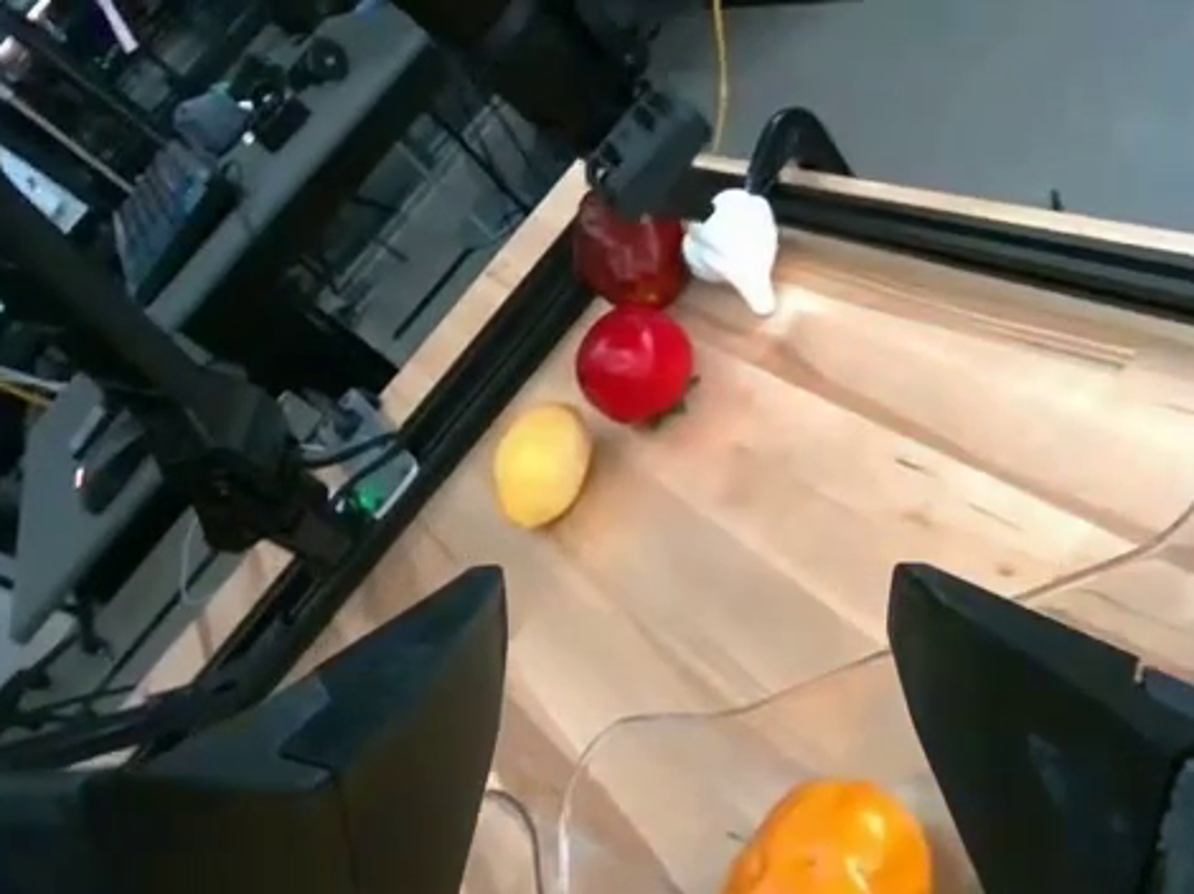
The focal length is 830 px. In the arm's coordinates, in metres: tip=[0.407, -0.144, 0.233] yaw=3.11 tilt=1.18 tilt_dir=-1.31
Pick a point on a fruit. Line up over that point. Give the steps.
Fruit: pixel (544, 448)
Where the gripper would land: below the image
Offset right in the image ≈ -0.209 m
Offset up in the image ≈ 0.276 m
Image right, in the arm's axes = (cos(yaw), sin(yaw)) = (cos(3.11), sin(3.11)) = (-1.000, 0.032)
Image up, in the arm's axes = (-sin(yaw), cos(yaw)) = (-0.032, -1.000)
Move = offset right * image right + offset up * image up = -0.209 * (-1.000, 0.032) + 0.276 * (-0.032, -1.000) = (0.200, -0.283) m
New position = tip + move = (0.407, -0.144) + (0.200, -0.283) = (0.607, -0.427) m
Distance to move = sqrt(0.200^2 + (-0.283)^2) = 0.347 m
Lined up to begin with (within 0.02 m)? 0.347 >= 0.02, so no
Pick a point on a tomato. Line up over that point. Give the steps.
Tomato: pixel (633, 359)
Where the gripper would land: below the image
Offset right in the image ≈ -0.140 m
Offset up in the image ≈ 0.306 m
Image right, in the arm's axes = (cos(yaw), sin(yaw)) = (cos(3.11), sin(3.11)) = (-1.000, 0.032)
Image up, in the arm's axes = (-sin(yaw), cos(yaw)) = (-0.032, -1.000)
Move = offset right * image right + offset up * image up = -0.140 * (-1.000, 0.032) + 0.306 * (-0.032, -1.000) = (0.130, -0.310) m
New position = tip + move = (0.407, -0.144) + (0.130, -0.310) = (0.537, -0.454) m
Distance to move = sqrt(0.130^2 + (-0.310)^2) = 0.336 m
Lined up to begin with (within 0.02 m)? 0.336 >= 0.02, so no
